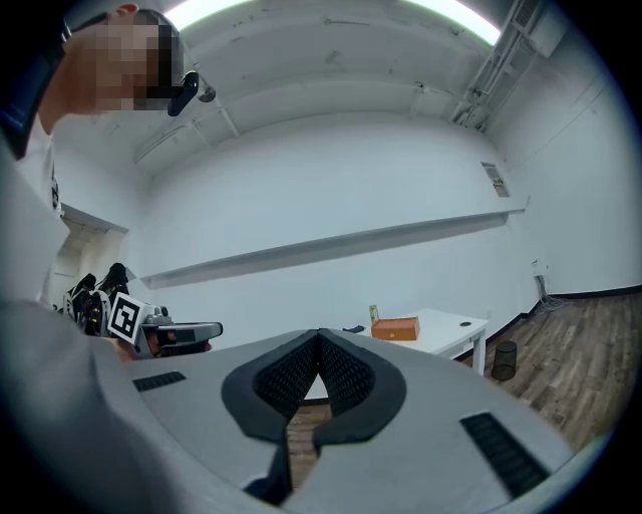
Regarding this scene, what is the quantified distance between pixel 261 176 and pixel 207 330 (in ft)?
4.98

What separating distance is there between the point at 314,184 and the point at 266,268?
2.881 ft

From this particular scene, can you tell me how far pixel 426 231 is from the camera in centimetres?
130.5

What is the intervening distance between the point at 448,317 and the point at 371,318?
513 mm

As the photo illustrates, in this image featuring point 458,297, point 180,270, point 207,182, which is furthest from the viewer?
point 207,182

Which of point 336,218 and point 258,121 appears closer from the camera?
point 336,218

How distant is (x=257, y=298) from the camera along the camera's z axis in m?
1.27

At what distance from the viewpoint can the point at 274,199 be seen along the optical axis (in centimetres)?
129.1

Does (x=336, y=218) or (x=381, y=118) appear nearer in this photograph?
(x=336, y=218)

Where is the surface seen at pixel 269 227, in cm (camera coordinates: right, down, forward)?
(-42.5, -22.4, 123.7)

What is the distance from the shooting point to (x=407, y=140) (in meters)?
1.38

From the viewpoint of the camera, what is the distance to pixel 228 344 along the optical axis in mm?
1197

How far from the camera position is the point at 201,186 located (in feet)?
4.61

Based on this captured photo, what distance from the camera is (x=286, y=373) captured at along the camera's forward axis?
63mm

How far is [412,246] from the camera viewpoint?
4.216ft

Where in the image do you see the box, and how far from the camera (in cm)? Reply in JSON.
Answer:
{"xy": [395, 327], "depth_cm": 70.1}

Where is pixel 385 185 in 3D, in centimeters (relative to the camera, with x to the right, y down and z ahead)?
(60.8, -63.2, 126.1)

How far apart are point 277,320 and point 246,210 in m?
1.03
